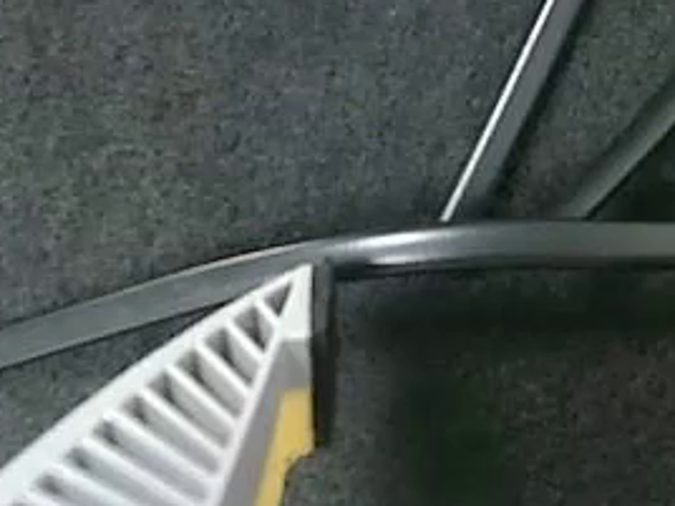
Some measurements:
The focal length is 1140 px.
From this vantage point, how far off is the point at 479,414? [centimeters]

13.8 centimetres.

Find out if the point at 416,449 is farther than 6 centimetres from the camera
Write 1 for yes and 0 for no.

1

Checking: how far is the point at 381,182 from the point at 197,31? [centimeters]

3.0 centimetres.

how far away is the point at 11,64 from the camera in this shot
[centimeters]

14.7 centimetres.

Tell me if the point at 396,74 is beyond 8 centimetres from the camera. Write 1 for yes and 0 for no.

1

